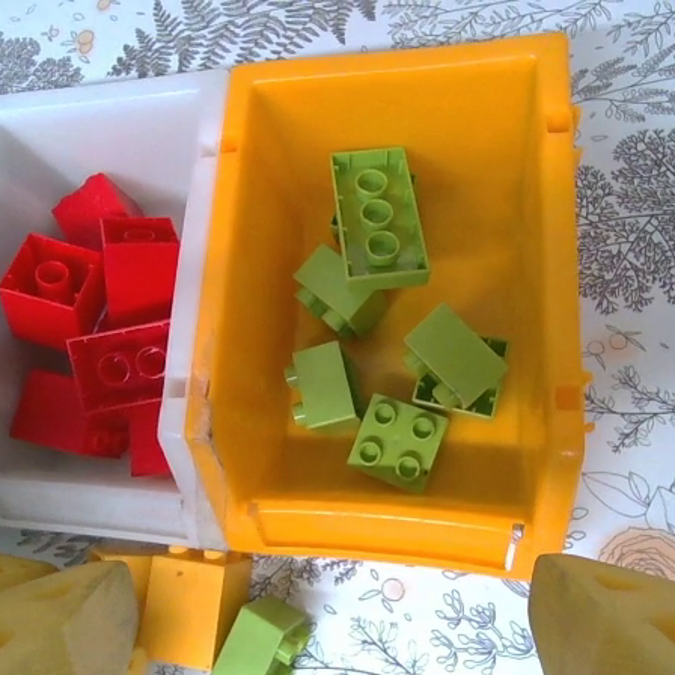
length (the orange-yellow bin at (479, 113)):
7.0 in
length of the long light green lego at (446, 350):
1.2 in
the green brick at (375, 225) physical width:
1.3 in
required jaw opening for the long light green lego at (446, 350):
0.8 in
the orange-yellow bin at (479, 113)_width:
4.7 in
